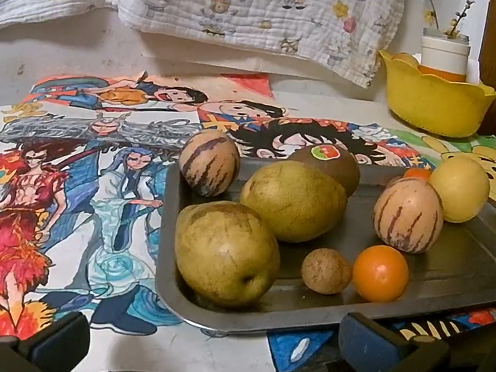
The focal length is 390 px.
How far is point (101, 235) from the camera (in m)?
0.26
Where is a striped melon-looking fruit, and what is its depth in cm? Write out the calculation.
Pixel: (208, 163)
Endpoints: (188, 184), (232, 140)
Size in the image = sqrt((232 - 188)^2 + (184 - 140)^2) = 62 px
Actual size: about 4.9 cm
Depth = focal length * actual size / size in the image = 390 * 4.9 / 62 = 30.8 cm
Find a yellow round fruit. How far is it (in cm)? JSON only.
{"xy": [458, 188], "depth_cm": 27.4}
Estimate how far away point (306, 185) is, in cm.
23.8
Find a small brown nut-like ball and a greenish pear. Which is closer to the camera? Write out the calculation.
Small brown nut-like ball: pixel (327, 269), depth: about 20.9 cm
Greenish pear: pixel (227, 254), depth: about 18.1 cm
Comparison: 18.1 < 20.9
Closer to the camera: greenish pear
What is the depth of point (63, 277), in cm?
21.6
